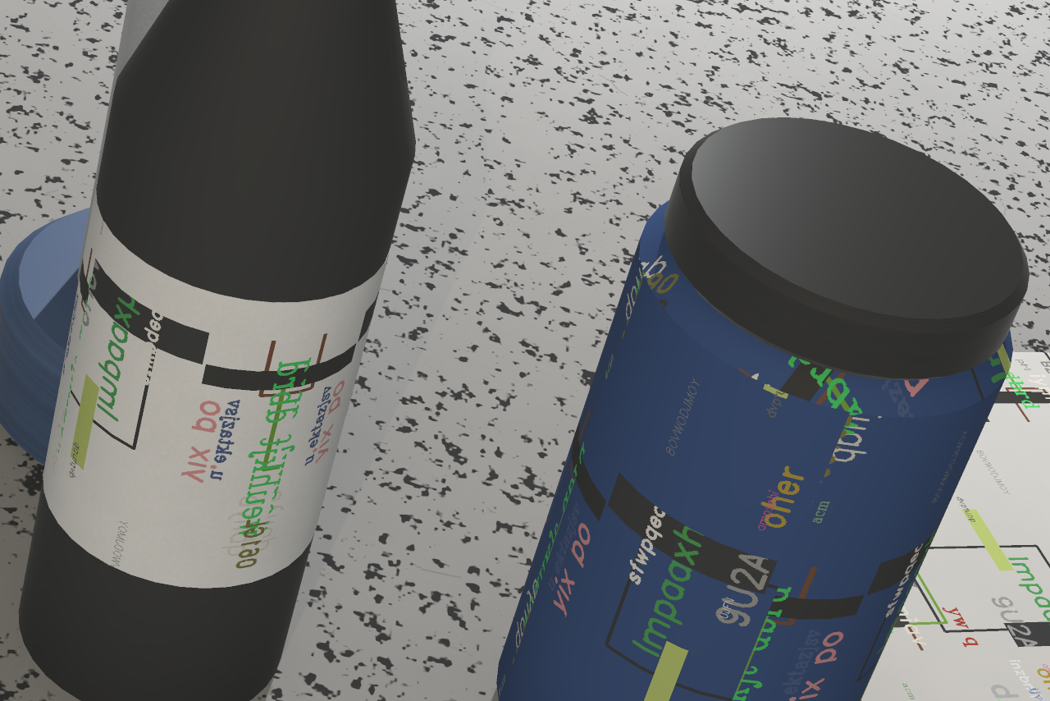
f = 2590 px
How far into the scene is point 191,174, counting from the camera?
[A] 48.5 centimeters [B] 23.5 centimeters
A
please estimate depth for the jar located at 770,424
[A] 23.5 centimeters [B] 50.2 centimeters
B
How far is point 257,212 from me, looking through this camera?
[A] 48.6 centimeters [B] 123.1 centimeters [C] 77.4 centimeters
A
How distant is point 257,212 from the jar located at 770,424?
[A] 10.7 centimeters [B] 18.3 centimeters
A
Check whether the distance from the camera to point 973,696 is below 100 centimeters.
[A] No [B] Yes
B
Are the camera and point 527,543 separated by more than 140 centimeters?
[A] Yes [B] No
B
